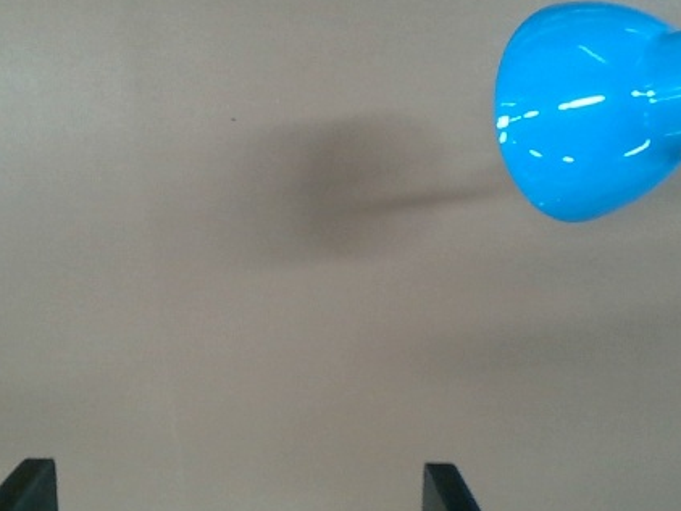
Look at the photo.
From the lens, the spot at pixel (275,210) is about 22 inches away.
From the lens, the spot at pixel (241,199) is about 22 inches away.
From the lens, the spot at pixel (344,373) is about 23 inches away.
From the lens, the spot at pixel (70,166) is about 21 inches away.
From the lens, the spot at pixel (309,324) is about 23 inches away.
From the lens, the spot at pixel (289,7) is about 21 inches away.
